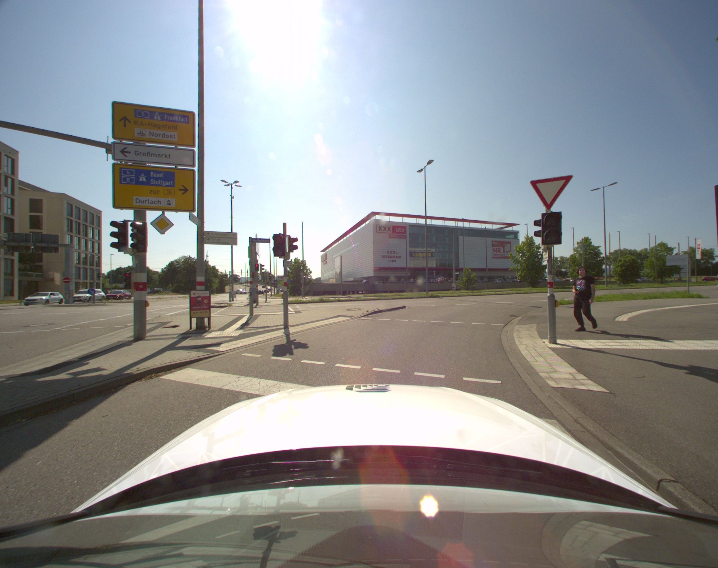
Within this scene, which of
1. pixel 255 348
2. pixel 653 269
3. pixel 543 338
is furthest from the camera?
pixel 653 269

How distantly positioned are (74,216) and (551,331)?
93248 mm

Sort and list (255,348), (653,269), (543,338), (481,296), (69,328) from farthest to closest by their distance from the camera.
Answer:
1. (653,269)
2. (481,296)
3. (69,328)
4. (543,338)
5. (255,348)

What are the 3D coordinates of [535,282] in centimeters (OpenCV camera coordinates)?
(3292, -3, 5149)

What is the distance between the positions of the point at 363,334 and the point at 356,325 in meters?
1.76

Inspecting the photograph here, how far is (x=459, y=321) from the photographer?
987 centimetres

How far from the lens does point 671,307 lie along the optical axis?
10558mm

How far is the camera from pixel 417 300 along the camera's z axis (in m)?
20.2

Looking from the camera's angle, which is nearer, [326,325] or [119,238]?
[119,238]

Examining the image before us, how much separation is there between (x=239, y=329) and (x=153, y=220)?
3836 millimetres

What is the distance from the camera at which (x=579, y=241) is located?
190 ft

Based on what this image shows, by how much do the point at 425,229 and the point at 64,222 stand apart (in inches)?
3156

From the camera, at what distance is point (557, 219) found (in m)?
6.16

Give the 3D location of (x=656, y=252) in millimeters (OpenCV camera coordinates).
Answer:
(70789, -7177, 64938)

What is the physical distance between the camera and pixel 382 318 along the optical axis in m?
10.9

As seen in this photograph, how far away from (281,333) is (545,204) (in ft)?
25.3

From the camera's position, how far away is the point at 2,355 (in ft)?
19.0

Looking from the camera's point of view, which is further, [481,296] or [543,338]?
[481,296]

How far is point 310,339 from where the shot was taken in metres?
7.10

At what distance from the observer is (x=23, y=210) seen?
57.0 m

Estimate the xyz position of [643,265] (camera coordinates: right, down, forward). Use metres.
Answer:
(62.23, -3.81, 59.79)

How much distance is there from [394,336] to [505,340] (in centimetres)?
286
